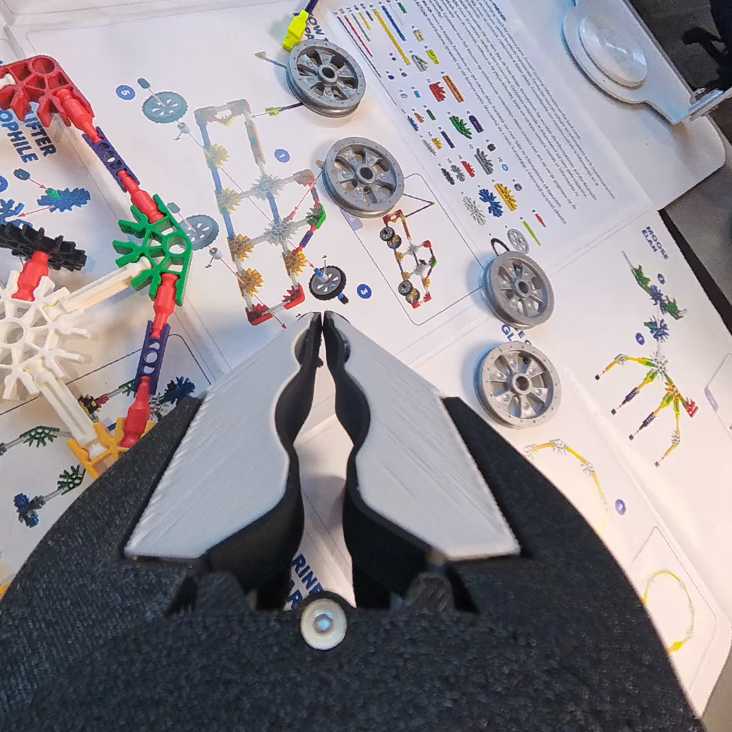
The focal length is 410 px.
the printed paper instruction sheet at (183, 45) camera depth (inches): 7
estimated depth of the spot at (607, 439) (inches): 8
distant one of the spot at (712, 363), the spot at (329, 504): spot at (712, 363)
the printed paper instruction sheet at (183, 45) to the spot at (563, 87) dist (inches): 9
